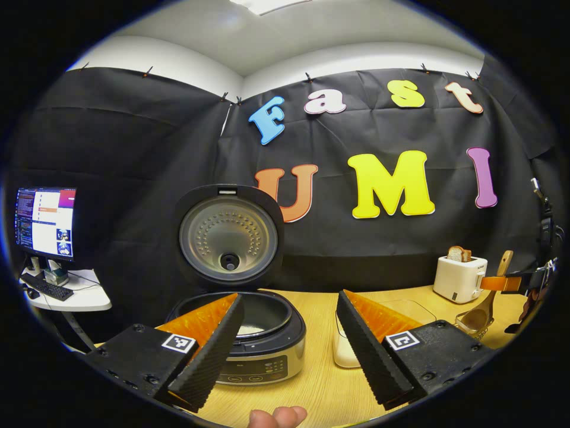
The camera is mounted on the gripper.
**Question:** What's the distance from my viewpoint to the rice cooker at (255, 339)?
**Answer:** It's roughly 7.2 in from the lens.

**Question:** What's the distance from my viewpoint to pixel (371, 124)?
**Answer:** It's roughly 26.0 in from the lens.

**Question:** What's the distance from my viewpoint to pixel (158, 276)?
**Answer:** It's roughly 28.3 in from the lens.

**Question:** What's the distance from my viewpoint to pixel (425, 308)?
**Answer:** It's roughly 15.0 in from the lens.

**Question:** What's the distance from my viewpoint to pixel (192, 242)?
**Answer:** It's roughly 12.7 in from the lens.

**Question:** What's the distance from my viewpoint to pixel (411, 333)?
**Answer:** It's roughly 2.3 in from the lens.

